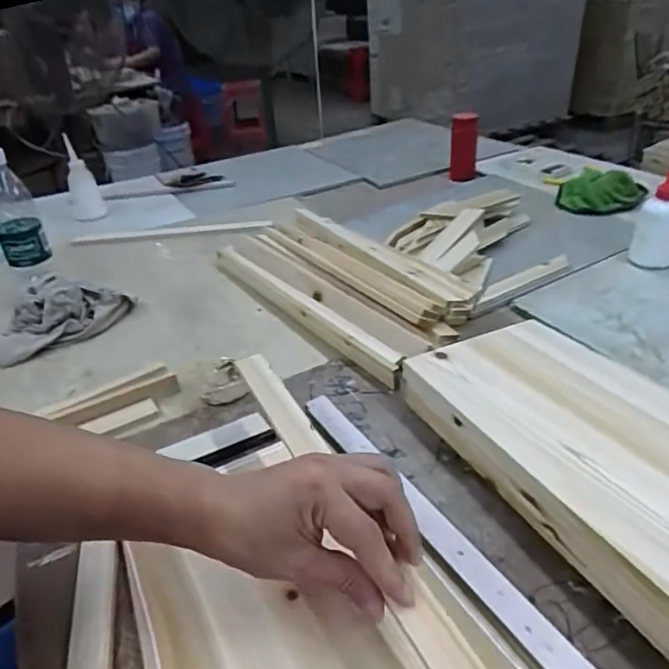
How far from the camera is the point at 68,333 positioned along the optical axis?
0.745 meters

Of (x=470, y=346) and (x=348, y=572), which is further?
(x=470, y=346)

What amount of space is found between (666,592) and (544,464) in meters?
0.117

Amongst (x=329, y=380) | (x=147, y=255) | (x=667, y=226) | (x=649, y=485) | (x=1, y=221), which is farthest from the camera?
(x=147, y=255)

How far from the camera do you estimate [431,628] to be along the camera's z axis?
1.072ft

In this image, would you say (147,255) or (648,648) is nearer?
(648,648)

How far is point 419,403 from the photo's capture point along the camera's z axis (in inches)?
21.94

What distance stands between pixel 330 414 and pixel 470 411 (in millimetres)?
153

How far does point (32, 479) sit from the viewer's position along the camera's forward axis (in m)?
0.352

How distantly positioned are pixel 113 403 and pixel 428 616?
433 millimetres

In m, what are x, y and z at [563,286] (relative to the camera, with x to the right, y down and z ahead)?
(0.331, -0.069, 0.780)

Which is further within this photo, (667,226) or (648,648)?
(667,226)

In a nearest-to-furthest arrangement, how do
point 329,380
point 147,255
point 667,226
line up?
point 329,380, point 667,226, point 147,255

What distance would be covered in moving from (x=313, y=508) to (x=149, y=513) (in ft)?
0.359

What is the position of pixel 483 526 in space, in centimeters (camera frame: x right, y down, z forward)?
(12.6, 16.3, 45.7)

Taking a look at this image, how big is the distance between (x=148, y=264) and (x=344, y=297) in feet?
1.430

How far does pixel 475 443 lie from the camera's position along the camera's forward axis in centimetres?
48.3

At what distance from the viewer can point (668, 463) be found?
44.2 cm

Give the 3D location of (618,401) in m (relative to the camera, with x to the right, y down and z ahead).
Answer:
(0.269, 0.063, 0.511)

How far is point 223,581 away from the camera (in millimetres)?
405

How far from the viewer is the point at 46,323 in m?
0.748

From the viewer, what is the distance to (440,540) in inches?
16.69

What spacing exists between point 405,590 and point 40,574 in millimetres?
302
